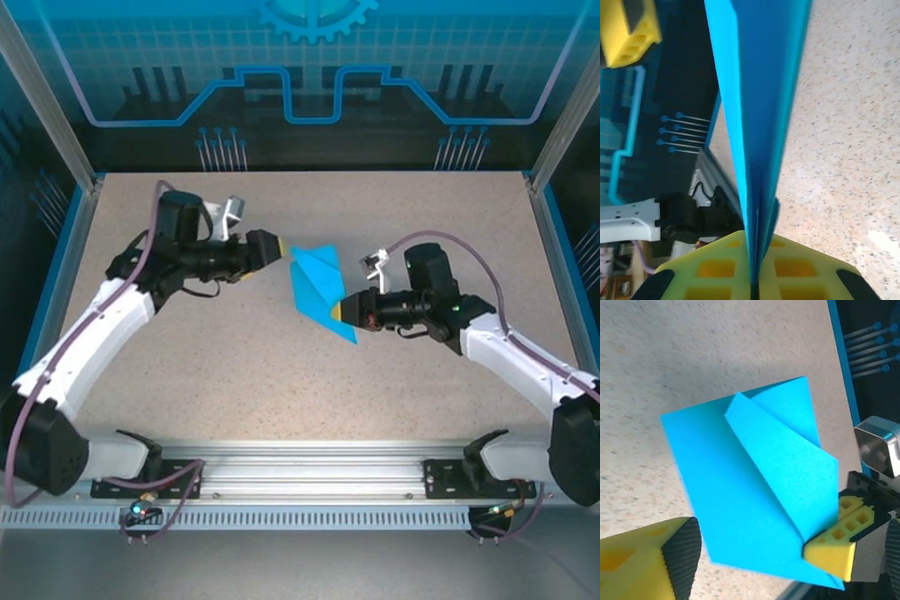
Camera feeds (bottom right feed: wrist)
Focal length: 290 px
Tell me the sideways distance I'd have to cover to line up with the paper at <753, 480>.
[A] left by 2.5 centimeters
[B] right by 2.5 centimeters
A
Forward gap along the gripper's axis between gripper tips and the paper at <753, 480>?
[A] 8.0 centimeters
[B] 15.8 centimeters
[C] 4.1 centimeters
A
